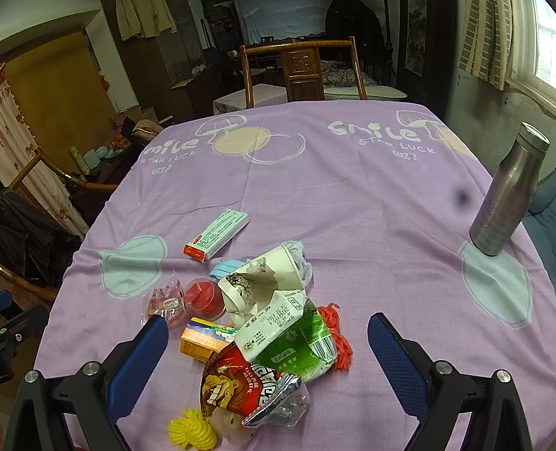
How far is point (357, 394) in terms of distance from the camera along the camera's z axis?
200 mm

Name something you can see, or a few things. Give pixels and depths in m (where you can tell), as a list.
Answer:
- steel bottle [509, 198]
- medicine box [216, 232]: 0.352 m
- green-and-white carton [289, 339]: 0.221 m
- crushed paper cup [264, 282]: 0.246 m
- red jelly cup [204, 296]: 0.276 m
- red snack bag [244, 387]: 0.172 m

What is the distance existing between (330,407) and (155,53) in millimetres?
2584

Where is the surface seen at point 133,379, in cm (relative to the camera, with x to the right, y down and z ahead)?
(-5.4, 5.6, 6.7)

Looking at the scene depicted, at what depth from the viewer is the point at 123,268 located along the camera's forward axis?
1.186 ft

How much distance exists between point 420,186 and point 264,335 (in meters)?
0.391

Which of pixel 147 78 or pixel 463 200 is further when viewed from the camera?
pixel 147 78

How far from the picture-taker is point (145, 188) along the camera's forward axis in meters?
0.534

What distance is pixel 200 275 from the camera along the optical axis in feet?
1.088

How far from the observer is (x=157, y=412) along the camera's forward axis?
0.659 ft

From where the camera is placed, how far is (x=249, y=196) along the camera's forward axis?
44.1 cm

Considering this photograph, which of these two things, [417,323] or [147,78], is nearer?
[417,323]

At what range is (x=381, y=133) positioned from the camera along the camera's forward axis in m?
0.547

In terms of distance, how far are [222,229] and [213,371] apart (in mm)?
210

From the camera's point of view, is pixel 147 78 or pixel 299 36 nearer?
pixel 147 78

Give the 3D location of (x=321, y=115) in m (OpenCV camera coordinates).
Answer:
(0.124, -0.311, 0.644)

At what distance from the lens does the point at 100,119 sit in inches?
69.21

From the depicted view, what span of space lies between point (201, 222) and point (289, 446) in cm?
36.1
